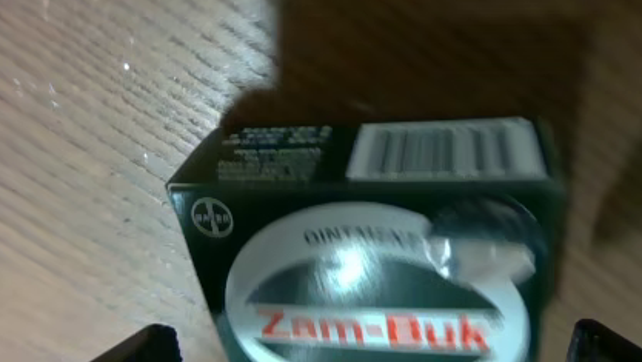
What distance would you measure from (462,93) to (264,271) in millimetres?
48

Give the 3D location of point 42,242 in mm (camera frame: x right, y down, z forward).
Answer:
(-75, 17, 142)

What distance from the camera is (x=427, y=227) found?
0.254 feet

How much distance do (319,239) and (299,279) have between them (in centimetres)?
1.0

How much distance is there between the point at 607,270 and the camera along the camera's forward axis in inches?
4.11

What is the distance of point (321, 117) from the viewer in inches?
3.91

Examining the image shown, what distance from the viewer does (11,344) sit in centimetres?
17.5

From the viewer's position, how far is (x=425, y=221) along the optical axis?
0.253 feet

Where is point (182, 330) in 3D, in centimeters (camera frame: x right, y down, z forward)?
(-4.0, 4.4, 15.0)

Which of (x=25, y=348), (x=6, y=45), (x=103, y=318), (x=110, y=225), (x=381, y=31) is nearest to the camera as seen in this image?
(x=381, y=31)

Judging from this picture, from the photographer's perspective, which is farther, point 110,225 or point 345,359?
point 110,225

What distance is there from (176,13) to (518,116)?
0.07 m

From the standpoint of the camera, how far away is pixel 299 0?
0.09m

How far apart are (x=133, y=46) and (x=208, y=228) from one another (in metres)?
0.04

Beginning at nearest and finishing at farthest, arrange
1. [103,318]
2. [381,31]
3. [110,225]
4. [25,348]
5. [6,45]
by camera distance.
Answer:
[381,31] < [6,45] < [110,225] < [103,318] < [25,348]

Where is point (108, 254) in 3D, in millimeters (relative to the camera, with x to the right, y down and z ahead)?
(-56, 20, 138)

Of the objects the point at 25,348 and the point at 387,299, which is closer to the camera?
the point at 387,299

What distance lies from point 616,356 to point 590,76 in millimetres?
47

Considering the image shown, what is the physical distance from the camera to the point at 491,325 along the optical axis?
3.37 inches

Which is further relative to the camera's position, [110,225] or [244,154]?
[110,225]

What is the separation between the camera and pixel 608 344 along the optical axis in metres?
0.08

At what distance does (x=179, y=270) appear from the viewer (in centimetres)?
13.5

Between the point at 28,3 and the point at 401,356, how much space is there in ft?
0.33
